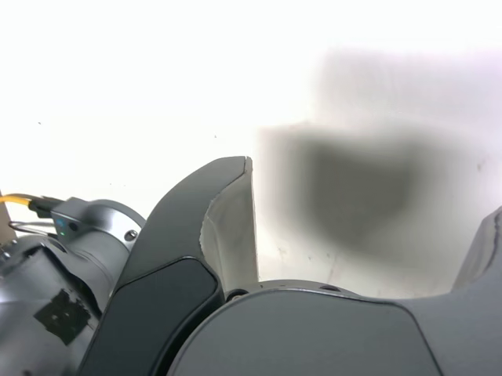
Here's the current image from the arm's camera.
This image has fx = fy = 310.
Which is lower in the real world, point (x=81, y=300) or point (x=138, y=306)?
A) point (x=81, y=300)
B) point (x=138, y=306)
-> A
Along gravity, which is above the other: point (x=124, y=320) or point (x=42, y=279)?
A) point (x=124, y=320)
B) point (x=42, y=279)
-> A
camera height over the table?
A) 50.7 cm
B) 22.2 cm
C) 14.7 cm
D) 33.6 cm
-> B
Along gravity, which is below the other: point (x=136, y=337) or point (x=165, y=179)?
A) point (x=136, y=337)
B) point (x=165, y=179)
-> B
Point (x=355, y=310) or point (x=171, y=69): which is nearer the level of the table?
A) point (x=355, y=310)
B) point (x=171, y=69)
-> B
